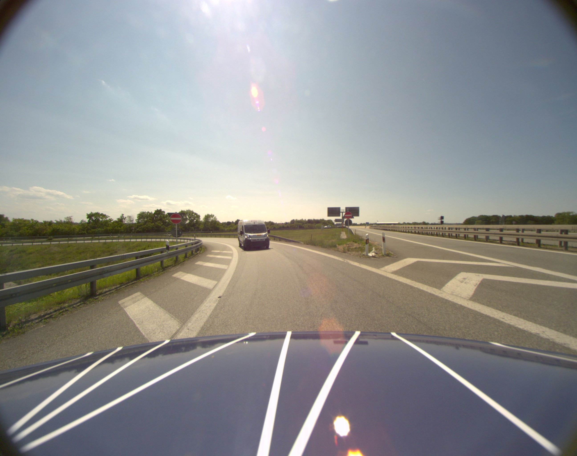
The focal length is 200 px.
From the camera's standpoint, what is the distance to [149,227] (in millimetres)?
75366

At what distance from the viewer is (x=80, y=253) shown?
42789 mm

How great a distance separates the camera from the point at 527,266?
22.1 ft

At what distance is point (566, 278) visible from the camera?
531 centimetres

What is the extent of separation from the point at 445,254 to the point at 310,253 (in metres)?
6.72

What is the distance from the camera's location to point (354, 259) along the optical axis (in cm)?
956

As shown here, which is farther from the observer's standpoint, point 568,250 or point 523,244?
point 523,244

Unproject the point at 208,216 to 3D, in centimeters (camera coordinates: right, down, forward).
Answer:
(-3145, -548, 7872)

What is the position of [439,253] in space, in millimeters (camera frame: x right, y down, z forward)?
(7276, 1139, 9819)

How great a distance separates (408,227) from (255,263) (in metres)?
29.9

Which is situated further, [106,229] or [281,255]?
[106,229]

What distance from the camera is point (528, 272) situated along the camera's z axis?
5.98 meters

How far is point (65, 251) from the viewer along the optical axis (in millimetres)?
44663

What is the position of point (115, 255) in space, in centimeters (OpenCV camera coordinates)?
(-2984, 434, 3464)

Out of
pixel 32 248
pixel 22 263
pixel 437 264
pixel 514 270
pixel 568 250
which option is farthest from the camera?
pixel 32 248

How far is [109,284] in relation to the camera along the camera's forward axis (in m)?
7.02

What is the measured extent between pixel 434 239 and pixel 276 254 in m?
14.1

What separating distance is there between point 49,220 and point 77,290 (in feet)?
361

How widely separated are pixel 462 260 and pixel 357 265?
13.8 feet

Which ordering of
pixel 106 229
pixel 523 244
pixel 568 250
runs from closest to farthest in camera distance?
pixel 568 250 → pixel 523 244 → pixel 106 229

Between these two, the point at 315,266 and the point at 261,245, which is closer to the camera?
the point at 315,266

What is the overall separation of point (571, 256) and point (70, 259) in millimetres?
64959

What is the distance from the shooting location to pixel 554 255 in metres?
8.73
